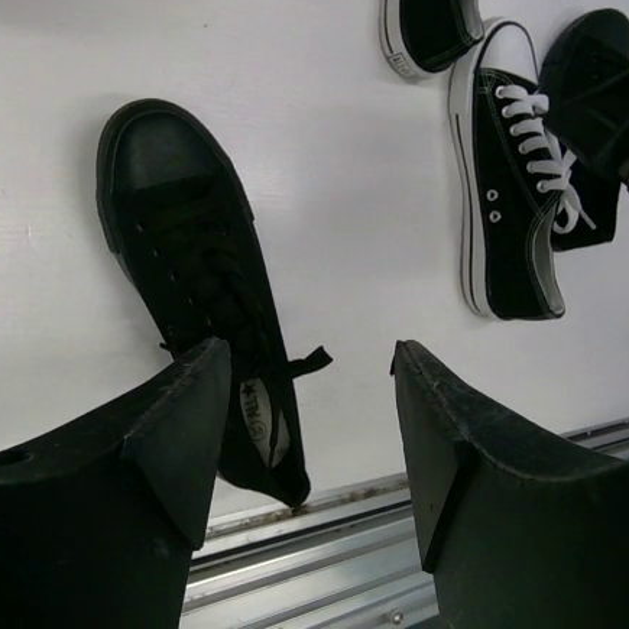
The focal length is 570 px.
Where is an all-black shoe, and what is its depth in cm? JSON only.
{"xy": [174, 208], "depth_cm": 31.7}
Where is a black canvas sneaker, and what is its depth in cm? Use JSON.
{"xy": [431, 18], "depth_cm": 41.4}
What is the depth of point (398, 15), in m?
0.427
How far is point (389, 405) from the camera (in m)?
0.452
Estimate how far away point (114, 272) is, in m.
0.348
